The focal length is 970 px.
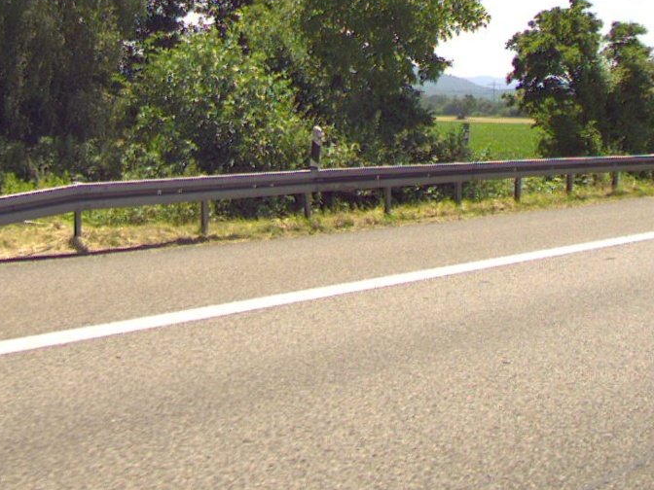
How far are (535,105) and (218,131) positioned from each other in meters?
13.9

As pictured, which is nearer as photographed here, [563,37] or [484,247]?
[484,247]

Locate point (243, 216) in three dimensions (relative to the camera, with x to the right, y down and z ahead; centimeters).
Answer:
(-121, -38, 1390)

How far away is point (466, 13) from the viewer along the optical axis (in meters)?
22.0

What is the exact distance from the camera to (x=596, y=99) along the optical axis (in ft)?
87.7

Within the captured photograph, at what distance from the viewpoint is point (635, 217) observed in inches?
610

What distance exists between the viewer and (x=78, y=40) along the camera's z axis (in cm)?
2839

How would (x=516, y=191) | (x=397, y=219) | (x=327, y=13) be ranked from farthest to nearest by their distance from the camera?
(x=327, y=13) → (x=516, y=191) → (x=397, y=219)

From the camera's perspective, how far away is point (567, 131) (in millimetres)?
25340

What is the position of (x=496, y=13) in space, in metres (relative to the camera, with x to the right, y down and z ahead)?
(3.85, -5.17, 22.78)

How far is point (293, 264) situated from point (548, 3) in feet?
66.2

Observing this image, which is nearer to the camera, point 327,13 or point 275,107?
point 275,107

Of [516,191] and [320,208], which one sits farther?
[516,191]

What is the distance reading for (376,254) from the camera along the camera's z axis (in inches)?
424

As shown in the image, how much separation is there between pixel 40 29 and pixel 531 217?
1655cm

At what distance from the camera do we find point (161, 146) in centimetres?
1599

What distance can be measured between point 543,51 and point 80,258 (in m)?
18.6

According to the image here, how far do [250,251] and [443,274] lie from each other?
7.51 ft

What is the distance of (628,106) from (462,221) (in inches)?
623

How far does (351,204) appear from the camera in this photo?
57.5ft

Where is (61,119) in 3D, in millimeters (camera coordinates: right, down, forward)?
(-8943, -4013, 31597)

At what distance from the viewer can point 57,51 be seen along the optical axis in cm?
2653

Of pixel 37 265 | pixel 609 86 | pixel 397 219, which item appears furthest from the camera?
pixel 609 86
